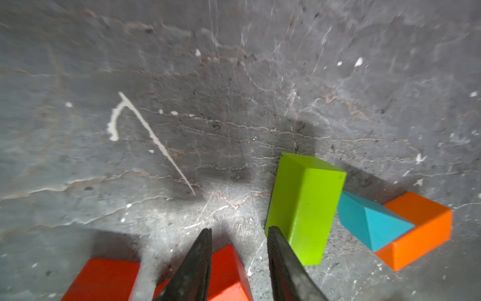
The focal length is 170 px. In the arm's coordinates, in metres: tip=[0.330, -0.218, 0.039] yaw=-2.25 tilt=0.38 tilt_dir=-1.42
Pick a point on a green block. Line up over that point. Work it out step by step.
Green block: at (309, 181)
Where the gripper would land: (230, 213)
Offset right in the image ≈ 0.040 m
Offset up in the image ≈ 0.031 m
Image right, in the arm's axes = (cos(yaw), sin(yaw)) = (cos(-2.25), sin(-2.25)) = (-0.628, -0.778)
Image up, in the arm's axes = (-sin(yaw), cos(yaw)) = (0.778, -0.628)
Move = offset right × image right + offset up × image up = 0.040 × (-0.628, -0.778) + 0.031 × (0.778, -0.628) = (-0.001, -0.051) m
Target = tip + move = (0.330, -0.218) + (-0.001, -0.051) = (0.329, -0.269) m
Length of the move = √((-0.001)² + (-0.051)²) = 0.051 m
Lined up before moving (within 0.02 m)? 0.051 ≥ 0.02, so no
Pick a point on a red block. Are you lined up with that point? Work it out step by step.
Red block: at (104, 281)
Where the gripper would land: (230, 213)
Offset right in the image ≈ -0.075 m
Offset up in the image ≈ -0.021 m
Image right, in the arm's axes = (cos(yaw), sin(yaw)) = (cos(-2.25), sin(-2.25)) = (-0.628, -0.778)
Image up, in the arm's axes = (-sin(yaw), cos(yaw)) = (0.778, -0.628)
Move = offset right × image right + offset up × image up = -0.075 × (-0.628, -0.778) + (-0.021) × (0.778, -0.628) = (0.031, 0.072) m
Target = tip + move = (0.330, -0.218) + (0.031, 0.072) = (0.361, -0.146) m
Length of the move = √(0.031² + 0.072²) = 0.078 m
Lined up (within 0.02 m)? 0.078 ≥ 0.02, so no
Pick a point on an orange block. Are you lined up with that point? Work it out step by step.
Orange block: at (430, 215)
Where the gripper would land: (230, 213)
Offset right in the image ≈ 0.153 m
Offset up in the image ≈ -0.010 m
Image right, in the arm's axes = (cos(yaw), sin(yaw)) = (cos(-2.25), sin(-2.25)) = (-0.628, -0.778)
Image up, in the arm's axes = (-sin(yaw), cos(yaw)) = (0.778, -0.628)
Move = offset right × image right + offset up × image up = 0.153 × (-0.628, -0.778) + (-0.010) × (0.778, -0.628) = (-0.104, -0.113) m
Target = tip + move = (0.330, -0.218) + (-0.104, -0.113) = (0.226, -0.331) m
Length of the move = √((-0.104)² + (-0.113)²) = 0.154 m
Lined up (within 0.02 m)? 0.154 ≥ 0.02, so no
